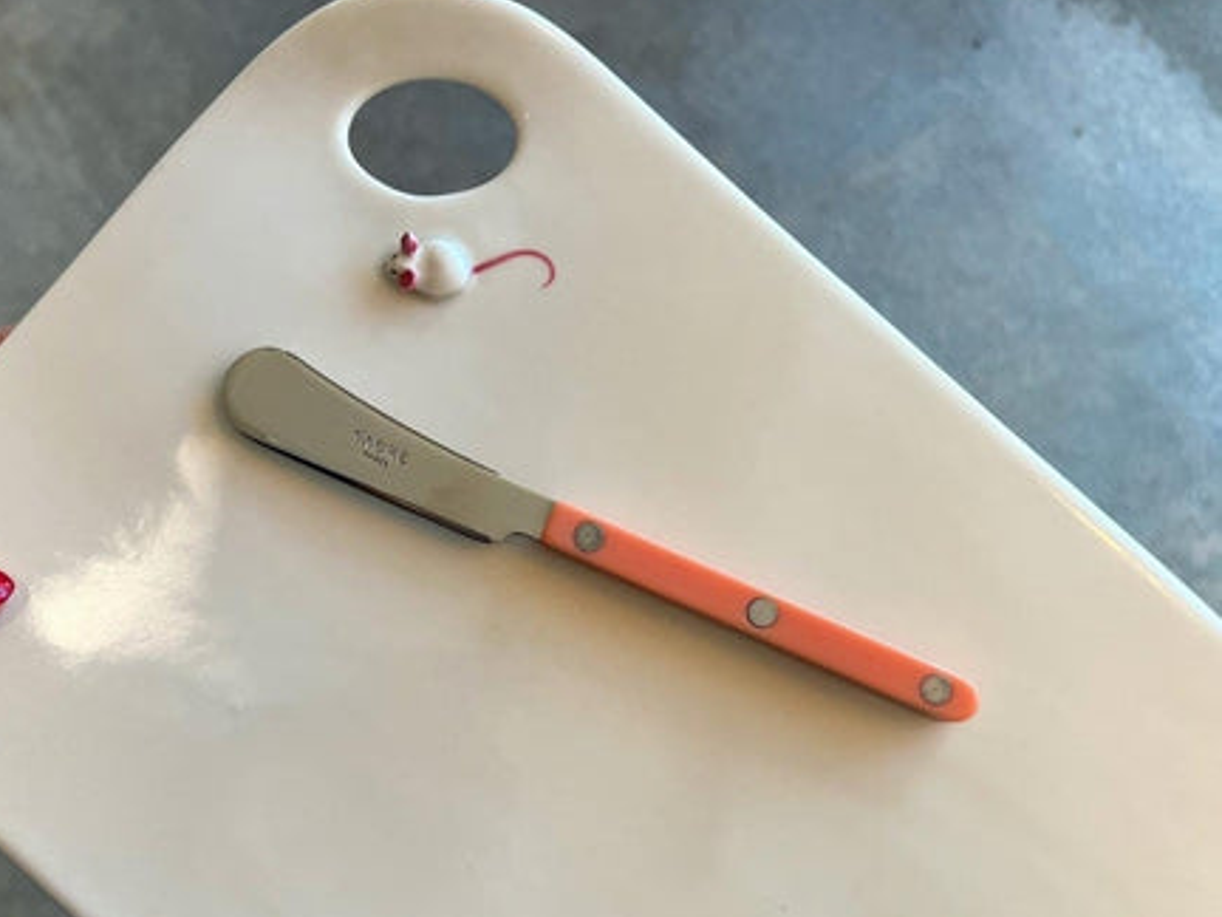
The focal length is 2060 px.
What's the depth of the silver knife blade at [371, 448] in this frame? Estimated at 42 centimetres.
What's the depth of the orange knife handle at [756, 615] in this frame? Estimated at 41 centimetres.
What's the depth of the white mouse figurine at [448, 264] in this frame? Estimated at 42 centimetres.
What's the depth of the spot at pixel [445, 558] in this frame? Estimated at 42 centimetres.
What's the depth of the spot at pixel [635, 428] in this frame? Estimated at 42 centimetres.
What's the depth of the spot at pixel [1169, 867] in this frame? Estimated at 41 centimetres.
